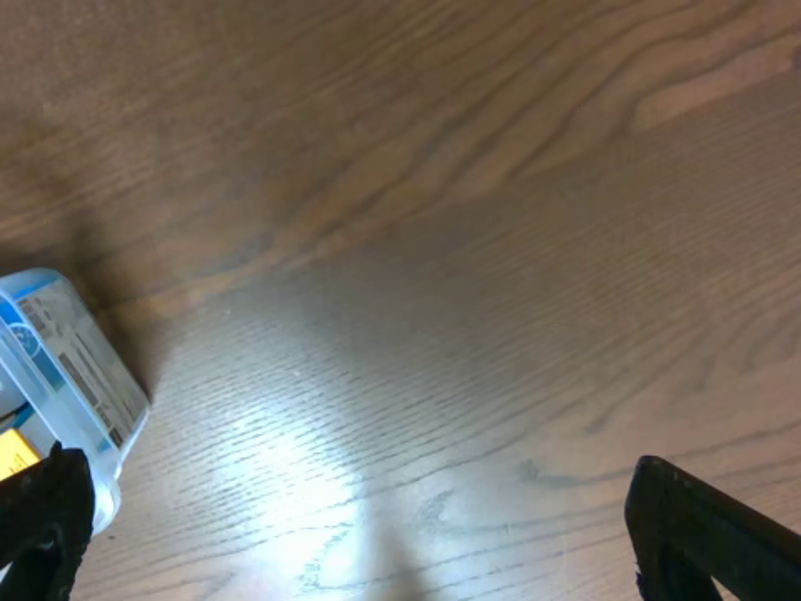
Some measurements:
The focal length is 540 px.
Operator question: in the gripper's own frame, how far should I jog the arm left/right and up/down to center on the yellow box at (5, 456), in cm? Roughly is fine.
Shift 16cm left and 10cm down.
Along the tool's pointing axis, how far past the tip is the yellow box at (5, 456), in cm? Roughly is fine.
Roughly 12cm.
